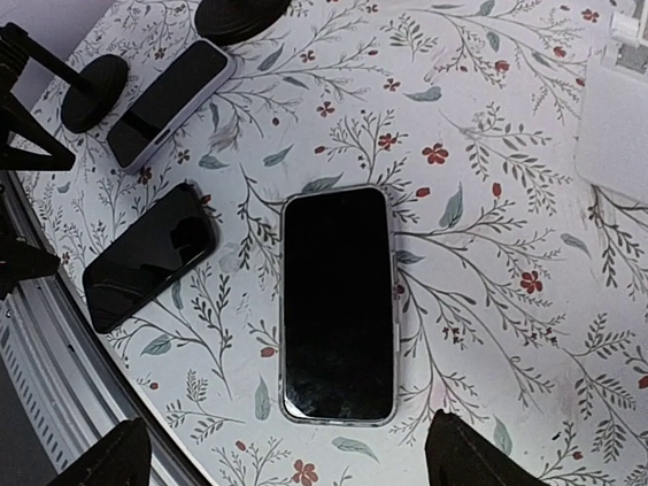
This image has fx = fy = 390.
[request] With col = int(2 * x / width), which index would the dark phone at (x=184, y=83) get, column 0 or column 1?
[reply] column 0
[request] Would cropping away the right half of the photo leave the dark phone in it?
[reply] yes
